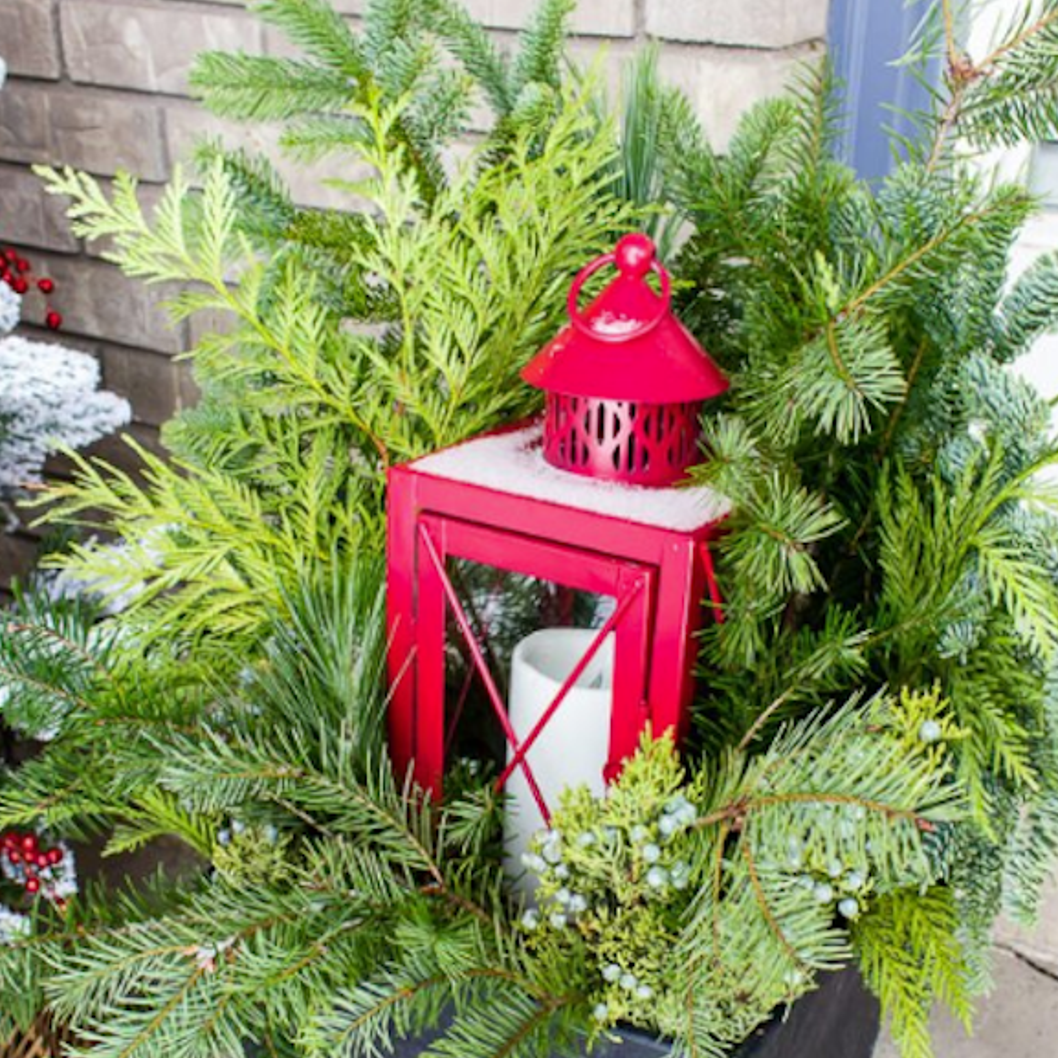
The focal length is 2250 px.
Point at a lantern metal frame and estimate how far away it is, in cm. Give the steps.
Position in the image: (562, 554)
Edges: (387, 598), (712, 578)
Size in pixels = sqrt((712 - 387)**2 + (598 - 578)**2) = 326 px
Real size ~ 17.6 cm
Depth = focal length * real size / size in pixels = 2250 * 17.6 / 326 = 121.5 cm
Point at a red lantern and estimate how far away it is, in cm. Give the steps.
Position in the image: (562, 556)
Edges: (512, 851), (653, 248)
Size in pixels = sqrt((653 - 512)**2 + (851 - 248)**2) = 619 px
Real size ~ 33.9 cm
Depth = focal length * real size / size in pixels = 2250 * 33.9 / 619 = 123.2 cm
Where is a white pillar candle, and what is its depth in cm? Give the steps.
Position in the image: (562, 734)
Edges: (521, 899), (574, 628)
Size in pixels = sqrt((574 - 521)**2 + (899 - 628)**2) = 276 px
Real size ~ 16.0 cm
Depth = focal length * real size / size in pixels = 2250 * 16.0 / 276 = 130.4 cm
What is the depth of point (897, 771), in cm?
111.7
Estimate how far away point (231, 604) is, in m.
1.286
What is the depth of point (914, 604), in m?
1.204
